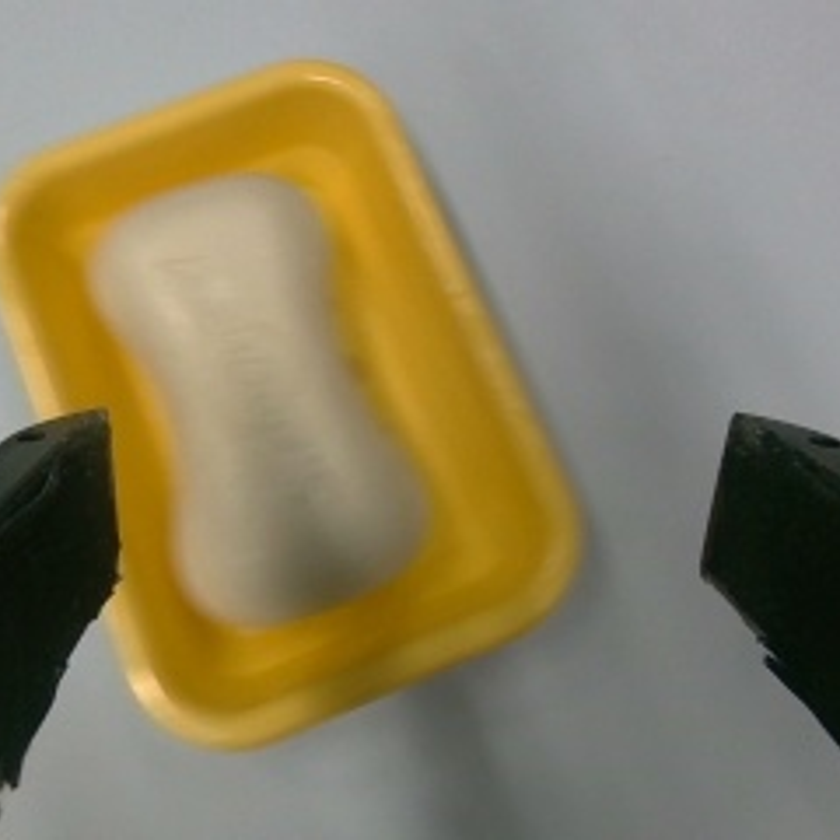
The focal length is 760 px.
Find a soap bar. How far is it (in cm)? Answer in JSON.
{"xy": [271, 407], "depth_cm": 14.7}
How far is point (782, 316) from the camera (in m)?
0.193
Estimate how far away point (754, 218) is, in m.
0.198
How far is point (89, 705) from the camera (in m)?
0.178
